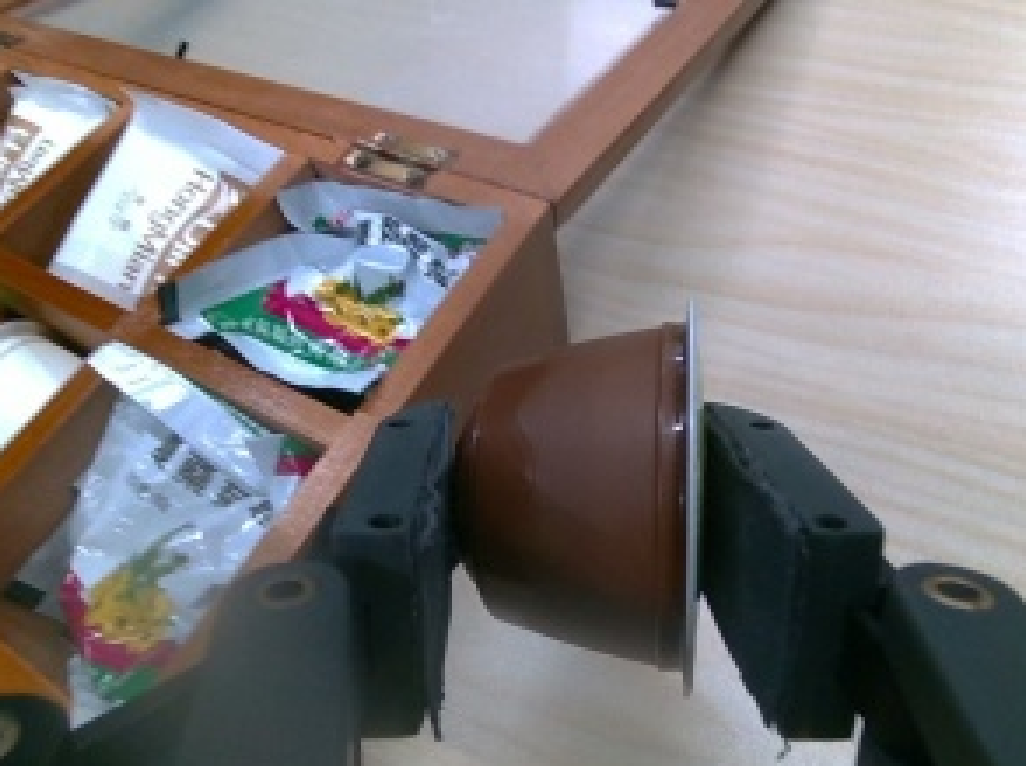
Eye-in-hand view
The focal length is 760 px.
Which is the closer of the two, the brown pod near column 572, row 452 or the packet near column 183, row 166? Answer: Of the brown pod near column 572, row 452 and the packet near column 183, row 166, the one in front from the camera's view is the brown pod.
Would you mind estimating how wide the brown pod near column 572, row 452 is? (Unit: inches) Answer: The true width of the brown pod near column 572, row 452 is 1.1 in.
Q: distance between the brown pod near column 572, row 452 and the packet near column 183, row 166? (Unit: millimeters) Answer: The brown pod near column 572, row 452 and the packet near column 183, row 166 sit about 162 mm from each other.
